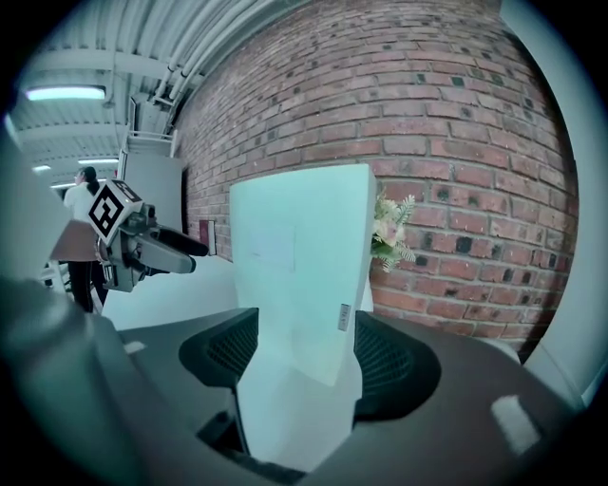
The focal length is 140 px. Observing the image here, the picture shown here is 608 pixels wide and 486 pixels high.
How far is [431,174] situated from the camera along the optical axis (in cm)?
26.0

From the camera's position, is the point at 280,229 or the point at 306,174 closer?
the point at 306,174

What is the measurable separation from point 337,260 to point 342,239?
2.3cm

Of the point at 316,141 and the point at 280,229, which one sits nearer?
the point at 280,229

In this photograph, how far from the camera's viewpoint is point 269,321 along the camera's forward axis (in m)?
0.23

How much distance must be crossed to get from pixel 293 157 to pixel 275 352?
0.55 meters

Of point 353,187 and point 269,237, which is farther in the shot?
point 269,237

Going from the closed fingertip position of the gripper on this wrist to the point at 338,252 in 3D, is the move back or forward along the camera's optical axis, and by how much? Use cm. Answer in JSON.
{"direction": "forward", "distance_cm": 4.1}

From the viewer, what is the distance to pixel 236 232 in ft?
0.79

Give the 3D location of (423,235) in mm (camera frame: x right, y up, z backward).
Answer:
(285, 10, -294)

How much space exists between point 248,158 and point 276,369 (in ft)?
2.42

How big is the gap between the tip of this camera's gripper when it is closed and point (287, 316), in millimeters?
115

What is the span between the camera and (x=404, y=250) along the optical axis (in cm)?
19.8

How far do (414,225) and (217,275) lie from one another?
0.74 metres

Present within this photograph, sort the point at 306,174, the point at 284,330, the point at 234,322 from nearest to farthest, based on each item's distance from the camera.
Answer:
the point at 234,322 < the point at 306,174 < the point at 284,330

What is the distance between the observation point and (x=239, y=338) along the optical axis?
6.6 cm

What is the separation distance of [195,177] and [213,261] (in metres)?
0.75

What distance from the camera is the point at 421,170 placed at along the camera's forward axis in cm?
27.2

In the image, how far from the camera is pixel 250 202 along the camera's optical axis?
21.2 cm

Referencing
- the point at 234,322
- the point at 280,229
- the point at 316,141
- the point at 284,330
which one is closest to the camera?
the point at 234,322

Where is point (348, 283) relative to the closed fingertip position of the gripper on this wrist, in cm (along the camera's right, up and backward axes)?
(5.2, 0.7, -4.0)

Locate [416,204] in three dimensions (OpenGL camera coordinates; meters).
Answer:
(0.267, 0.086, -0.293)

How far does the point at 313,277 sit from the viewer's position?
0.17 m

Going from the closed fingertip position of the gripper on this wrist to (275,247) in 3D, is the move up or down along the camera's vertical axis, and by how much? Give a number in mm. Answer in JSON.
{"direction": "up", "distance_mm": 43}

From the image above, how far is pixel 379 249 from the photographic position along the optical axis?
0.732 feet

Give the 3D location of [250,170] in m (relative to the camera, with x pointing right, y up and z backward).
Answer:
(-0.245, 0.305, -0.568)

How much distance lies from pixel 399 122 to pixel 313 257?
1.357ft
